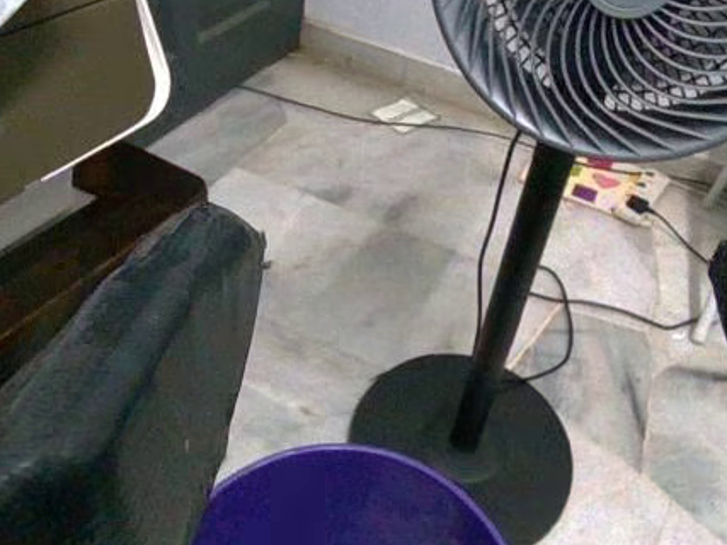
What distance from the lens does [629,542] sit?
2.807 feet

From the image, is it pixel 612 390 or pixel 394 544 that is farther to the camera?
pixel 612 390

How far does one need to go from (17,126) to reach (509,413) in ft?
2.407

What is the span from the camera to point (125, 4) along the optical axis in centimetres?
43.7

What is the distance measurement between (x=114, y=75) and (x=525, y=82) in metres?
0.270

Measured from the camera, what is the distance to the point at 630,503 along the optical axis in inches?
35.04

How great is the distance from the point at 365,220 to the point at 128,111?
78.6cm

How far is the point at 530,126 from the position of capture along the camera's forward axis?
1.511 ft

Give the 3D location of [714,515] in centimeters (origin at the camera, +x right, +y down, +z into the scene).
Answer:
(46.2, 32.1, 88.5)

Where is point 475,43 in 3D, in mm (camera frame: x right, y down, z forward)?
(76, -156, 450)

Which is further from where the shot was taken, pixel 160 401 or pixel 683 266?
pixel 683 266

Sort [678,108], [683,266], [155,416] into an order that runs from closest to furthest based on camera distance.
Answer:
[155,416] < [678,108] < [683,266]

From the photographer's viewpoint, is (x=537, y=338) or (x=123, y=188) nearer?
(x=123, y=188)

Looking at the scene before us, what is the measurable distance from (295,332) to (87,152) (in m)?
0.627

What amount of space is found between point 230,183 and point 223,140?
129mm

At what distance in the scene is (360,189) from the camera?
4.247 ft

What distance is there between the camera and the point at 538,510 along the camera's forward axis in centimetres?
85.9

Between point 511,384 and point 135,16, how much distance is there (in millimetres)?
727

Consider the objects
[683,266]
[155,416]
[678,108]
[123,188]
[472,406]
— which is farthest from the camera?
[683,266]

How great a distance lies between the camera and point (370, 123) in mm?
1452

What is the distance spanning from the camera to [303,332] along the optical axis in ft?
3.442

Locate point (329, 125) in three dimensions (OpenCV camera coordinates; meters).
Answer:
(-0.071, -0.308, 1.429)

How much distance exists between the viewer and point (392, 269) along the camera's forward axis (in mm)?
1154
